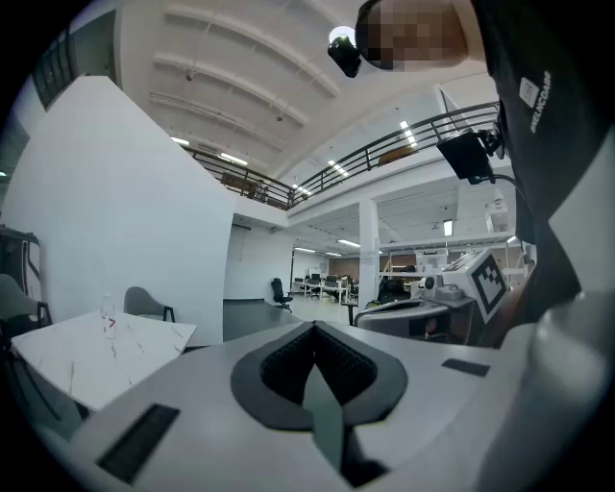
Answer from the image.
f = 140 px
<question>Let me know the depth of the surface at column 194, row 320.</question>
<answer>1.30 meters</answer>
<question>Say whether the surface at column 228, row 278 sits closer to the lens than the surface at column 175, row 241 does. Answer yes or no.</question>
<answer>No</answer>
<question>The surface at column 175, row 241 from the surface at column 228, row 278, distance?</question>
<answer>2.99 meters</answer>
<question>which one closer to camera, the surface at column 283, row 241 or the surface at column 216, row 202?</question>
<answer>The surface at column 216, row 202</answer>
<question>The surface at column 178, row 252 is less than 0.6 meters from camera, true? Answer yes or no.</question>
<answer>No</answer>
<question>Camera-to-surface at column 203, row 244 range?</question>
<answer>1.45 meters</answer>
